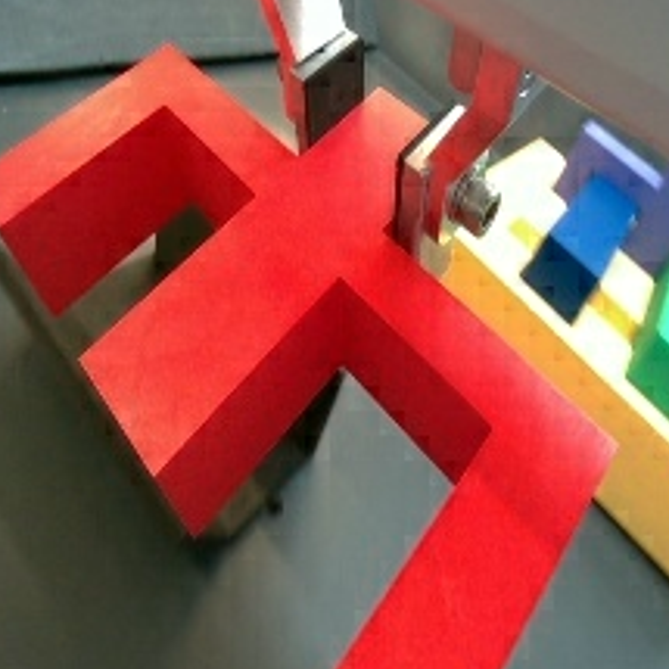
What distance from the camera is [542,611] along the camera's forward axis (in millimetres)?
230

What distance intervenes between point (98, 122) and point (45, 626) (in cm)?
12.3

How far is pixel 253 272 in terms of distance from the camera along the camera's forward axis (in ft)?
0.376

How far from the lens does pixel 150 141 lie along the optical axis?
5.87 inches

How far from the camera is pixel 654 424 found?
0.251 m

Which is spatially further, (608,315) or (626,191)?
(626,191)

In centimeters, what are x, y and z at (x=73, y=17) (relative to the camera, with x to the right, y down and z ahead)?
(-17.8, -16.3, 33.3)

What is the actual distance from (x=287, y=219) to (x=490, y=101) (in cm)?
5.1

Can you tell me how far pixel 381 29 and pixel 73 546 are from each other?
0.574 meters

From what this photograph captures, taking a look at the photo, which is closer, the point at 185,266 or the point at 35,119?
the point at 185,266

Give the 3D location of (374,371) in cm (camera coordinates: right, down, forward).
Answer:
(1.0, 0.7, 12.5)

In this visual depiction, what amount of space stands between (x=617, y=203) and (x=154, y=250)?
0.312m

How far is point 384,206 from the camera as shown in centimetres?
12.4

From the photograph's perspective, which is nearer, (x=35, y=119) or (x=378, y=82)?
(x=35, y=119)

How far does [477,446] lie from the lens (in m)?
0.105

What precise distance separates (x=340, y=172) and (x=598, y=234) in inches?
9.08

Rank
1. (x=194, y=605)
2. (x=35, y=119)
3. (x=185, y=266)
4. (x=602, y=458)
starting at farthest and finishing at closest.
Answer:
(x=35, y=119) > (x=194, y=605) > (x=185, y=266) > (x=602, y=458)

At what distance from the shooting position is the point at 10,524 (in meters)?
0.174

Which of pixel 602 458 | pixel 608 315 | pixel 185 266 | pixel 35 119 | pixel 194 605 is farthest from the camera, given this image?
pixel 608 315

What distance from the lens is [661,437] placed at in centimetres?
25.0

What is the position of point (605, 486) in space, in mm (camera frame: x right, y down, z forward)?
(157, 66, 276)

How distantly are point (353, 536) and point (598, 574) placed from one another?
142 mm

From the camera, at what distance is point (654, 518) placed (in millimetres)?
262
